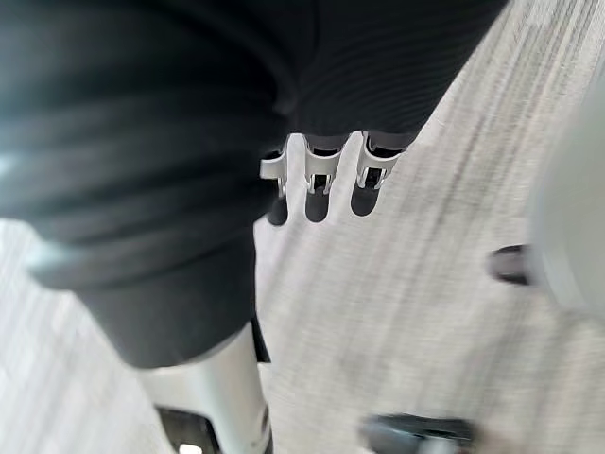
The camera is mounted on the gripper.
which nearer the spot at x=558, y=433 or the spot at x=136, y=427:
spot at x=558, y=433
the spot at x=106, y=170 vs the spot at x=500, y=104 closest:
spot at x=106, y=170
more distant: the spot at x=339, y=45 or the spot at x=339, y=384:
spot at x=339, y=384
viewer distance to the spot at x=435, y=253 (cm):
55.8
the spot at x=136, y=427 distance from the spot at x=339, y=384 (cm):
57.7
